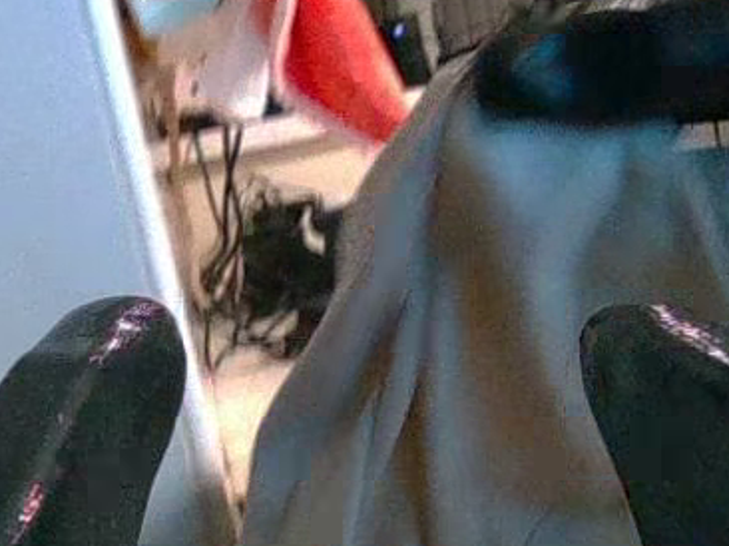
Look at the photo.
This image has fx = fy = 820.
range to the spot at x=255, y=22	43.4 centimetres
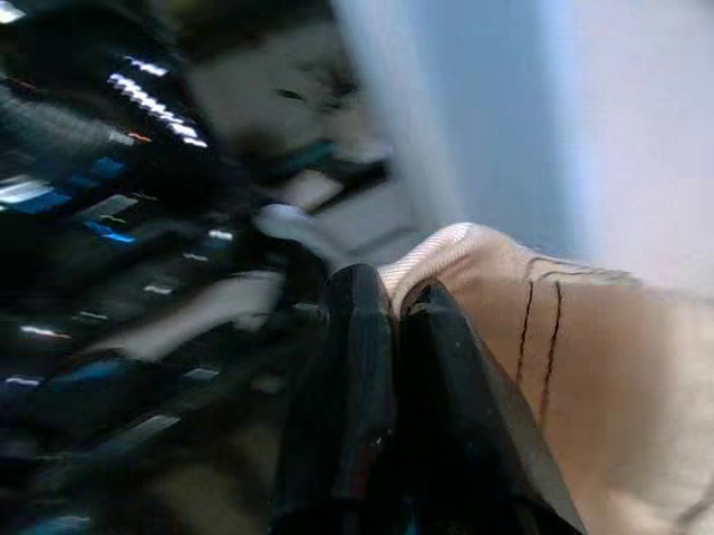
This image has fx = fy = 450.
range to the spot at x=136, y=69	63.2 centimetres
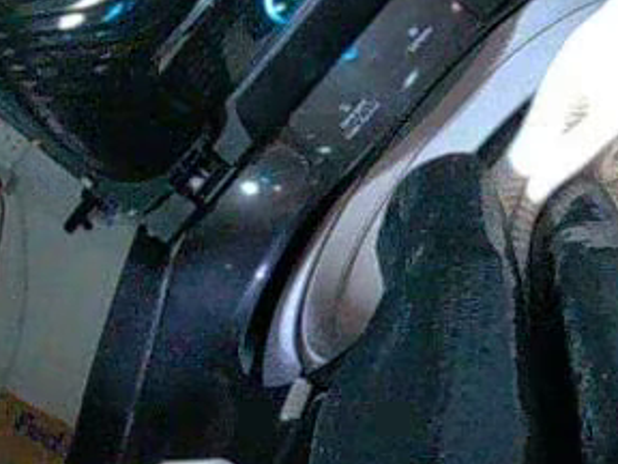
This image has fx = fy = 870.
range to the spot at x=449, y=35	66.0 centimetres
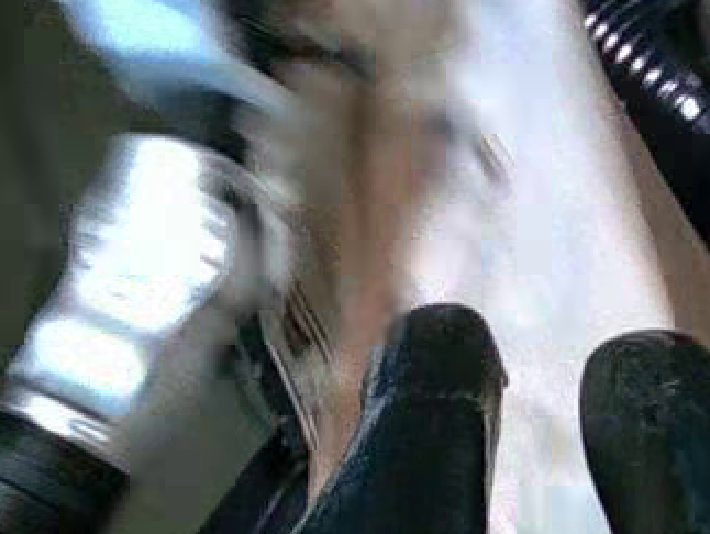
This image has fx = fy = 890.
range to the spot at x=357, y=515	6.6 centimetres
